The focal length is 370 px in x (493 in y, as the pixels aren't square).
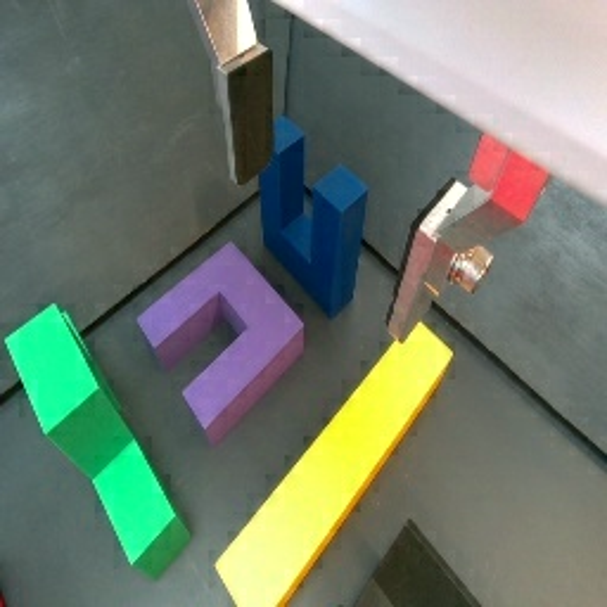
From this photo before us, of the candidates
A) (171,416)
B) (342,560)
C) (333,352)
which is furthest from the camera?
(333,352)

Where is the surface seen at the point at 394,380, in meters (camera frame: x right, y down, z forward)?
(0.073, 0.041, 0.274)

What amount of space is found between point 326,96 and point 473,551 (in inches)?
13.79

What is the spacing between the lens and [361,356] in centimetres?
32.7

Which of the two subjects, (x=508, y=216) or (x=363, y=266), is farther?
(x=363, y=266)

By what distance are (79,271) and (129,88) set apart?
5.23 inches

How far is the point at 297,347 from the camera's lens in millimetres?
316

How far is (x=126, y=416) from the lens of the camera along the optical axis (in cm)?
29.9

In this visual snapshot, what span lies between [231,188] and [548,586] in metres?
0.366

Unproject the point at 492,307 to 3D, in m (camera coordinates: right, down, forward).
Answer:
(0.170, 0.001, 0.322)

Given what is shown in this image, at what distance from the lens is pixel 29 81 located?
29.8 centimetres

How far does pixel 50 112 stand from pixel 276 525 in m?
0.305

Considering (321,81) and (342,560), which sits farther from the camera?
(321,81)

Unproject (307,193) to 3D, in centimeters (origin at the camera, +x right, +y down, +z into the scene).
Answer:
(1.3, -10.0, 43.9)

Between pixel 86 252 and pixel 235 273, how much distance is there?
134 millimetres

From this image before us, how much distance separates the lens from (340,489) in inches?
9.36

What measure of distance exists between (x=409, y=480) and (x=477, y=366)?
10.4 cm

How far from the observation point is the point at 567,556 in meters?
0.254

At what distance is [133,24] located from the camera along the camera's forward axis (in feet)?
1.107

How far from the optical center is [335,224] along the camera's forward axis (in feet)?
0.899

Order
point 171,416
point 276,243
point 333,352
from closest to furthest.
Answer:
point 171,416, point 333,352, point 276,243

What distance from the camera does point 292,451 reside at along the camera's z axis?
0.287 meters

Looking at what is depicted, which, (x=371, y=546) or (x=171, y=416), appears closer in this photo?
(x=371, y=546)
